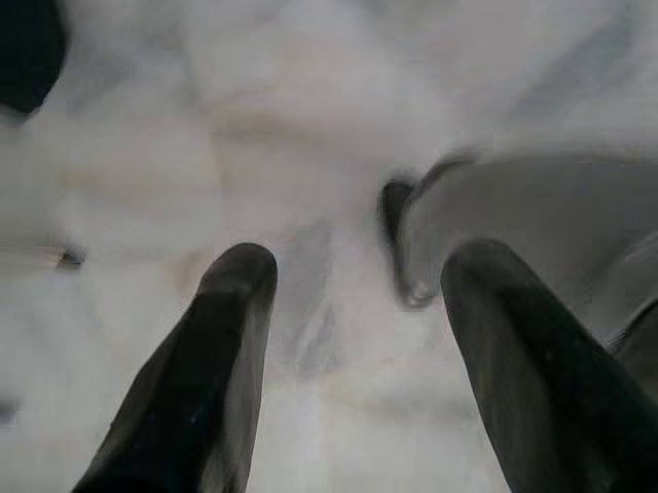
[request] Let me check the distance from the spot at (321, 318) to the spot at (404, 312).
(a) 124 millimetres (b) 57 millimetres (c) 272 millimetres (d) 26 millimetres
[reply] a
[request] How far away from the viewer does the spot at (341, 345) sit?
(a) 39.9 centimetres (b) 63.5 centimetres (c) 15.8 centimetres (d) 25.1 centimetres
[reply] b
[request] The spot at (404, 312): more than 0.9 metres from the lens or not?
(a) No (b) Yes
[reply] a
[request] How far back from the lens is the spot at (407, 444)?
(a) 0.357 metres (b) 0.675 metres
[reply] b
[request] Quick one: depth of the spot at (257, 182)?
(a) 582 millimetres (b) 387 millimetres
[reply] a
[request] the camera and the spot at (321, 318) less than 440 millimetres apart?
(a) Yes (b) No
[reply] b
